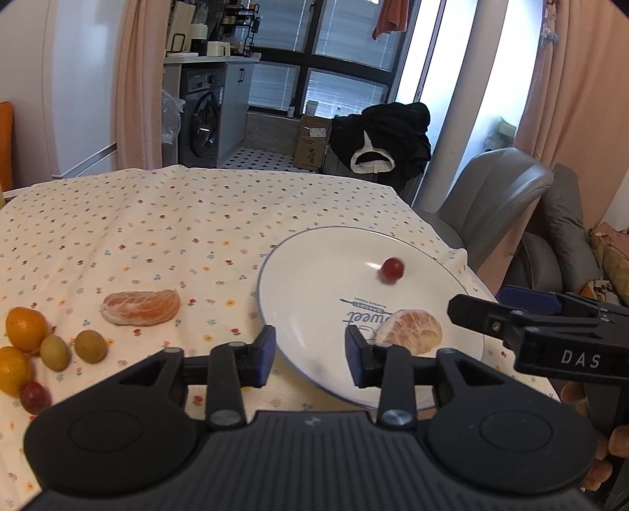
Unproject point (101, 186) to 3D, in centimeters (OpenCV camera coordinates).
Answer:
(-33.6, -12.3, 36.5)

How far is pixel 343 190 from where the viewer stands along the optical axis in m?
0.490

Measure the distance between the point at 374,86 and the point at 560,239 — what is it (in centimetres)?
208.8

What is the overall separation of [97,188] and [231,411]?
1.509ft

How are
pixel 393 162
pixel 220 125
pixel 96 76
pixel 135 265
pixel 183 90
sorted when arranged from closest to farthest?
pixel 135 265 < pixel 96 76 < pixel 393 162 < pixel 183 90 < pixel 220 125

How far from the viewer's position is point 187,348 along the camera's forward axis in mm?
203

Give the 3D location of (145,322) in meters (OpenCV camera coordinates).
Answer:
(-0.136, 0.048, 0.206)

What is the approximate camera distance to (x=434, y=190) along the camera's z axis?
4.020 feet

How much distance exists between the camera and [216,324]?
0.230 meters

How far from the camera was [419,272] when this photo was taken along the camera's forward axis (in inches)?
12.00

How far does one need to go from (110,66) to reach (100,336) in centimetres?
106.6

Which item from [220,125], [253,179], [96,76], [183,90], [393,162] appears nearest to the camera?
[253,179]

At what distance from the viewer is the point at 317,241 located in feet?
0.966

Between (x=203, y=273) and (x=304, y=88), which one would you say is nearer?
(x=203, y=273)

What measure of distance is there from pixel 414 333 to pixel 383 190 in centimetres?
35.8

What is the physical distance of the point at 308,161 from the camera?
2400 millimetres

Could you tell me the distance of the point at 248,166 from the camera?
2.290 metres

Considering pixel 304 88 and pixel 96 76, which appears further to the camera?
pixel 304 88

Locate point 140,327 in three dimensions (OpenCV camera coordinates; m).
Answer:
(-0.143, 0.053, 0.209)

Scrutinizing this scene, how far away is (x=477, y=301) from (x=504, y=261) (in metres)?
1.176

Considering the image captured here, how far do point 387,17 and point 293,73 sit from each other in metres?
1.127

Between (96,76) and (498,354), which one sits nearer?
(498,354)

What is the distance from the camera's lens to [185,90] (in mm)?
1260
